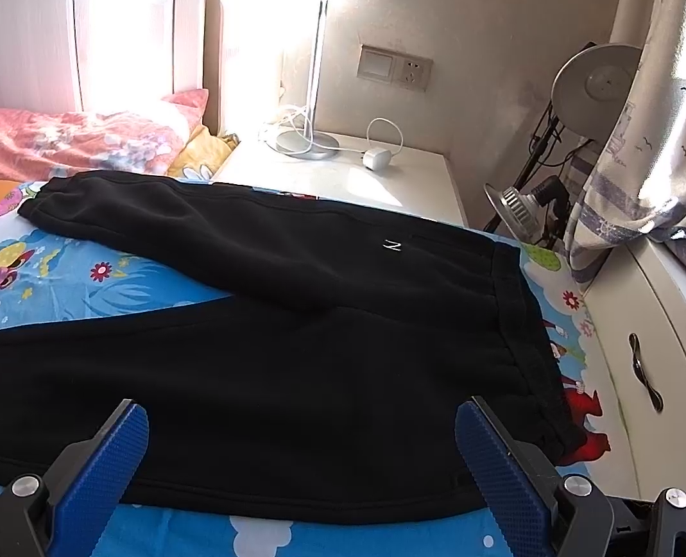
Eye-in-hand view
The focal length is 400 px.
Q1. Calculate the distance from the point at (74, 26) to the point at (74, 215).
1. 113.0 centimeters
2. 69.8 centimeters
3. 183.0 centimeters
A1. 2

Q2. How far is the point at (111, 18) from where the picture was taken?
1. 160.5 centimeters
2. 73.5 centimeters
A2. 2

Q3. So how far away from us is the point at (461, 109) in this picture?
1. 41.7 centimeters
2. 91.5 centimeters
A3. 2

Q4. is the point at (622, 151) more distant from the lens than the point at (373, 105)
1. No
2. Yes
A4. 1

